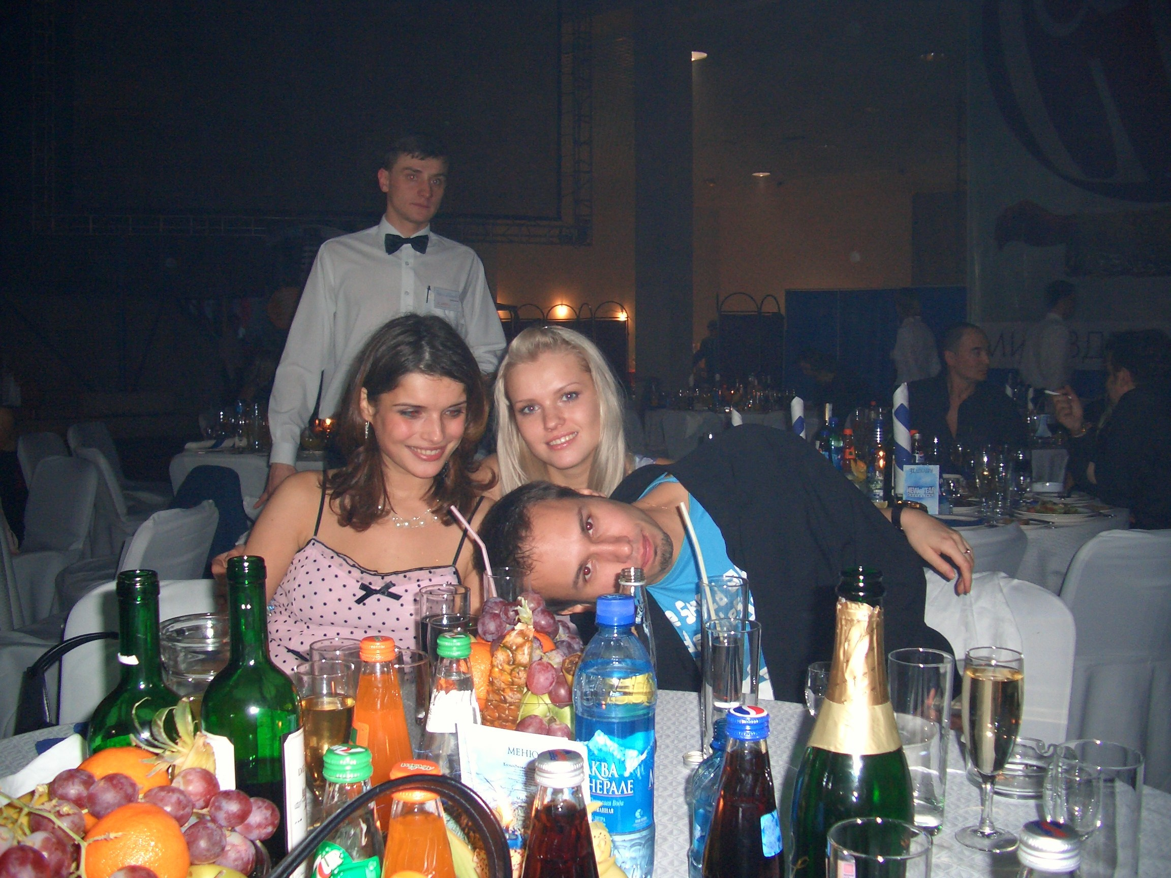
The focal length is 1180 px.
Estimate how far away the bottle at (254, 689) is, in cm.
87.6
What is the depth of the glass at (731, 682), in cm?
121.5
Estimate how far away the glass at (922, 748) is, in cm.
114.6
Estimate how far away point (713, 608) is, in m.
1.401
